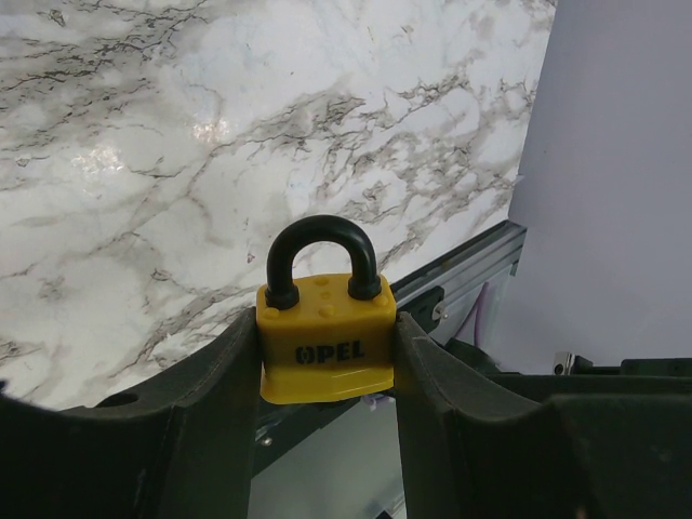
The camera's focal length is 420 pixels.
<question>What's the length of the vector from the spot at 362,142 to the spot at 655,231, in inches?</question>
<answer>roughly 16.5 inches</answer>
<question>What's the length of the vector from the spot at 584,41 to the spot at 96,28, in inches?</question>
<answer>roughly 20.5 inches</answer>
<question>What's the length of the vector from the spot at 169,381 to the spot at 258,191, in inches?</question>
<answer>roughly 9.4 inches</answer>
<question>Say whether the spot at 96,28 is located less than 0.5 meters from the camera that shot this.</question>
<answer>yep</answer>
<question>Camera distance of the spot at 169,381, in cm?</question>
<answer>roughly 8.5 centimeters</answer>
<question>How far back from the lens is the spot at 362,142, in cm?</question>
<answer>roughly 35.7 centimeters</answer>
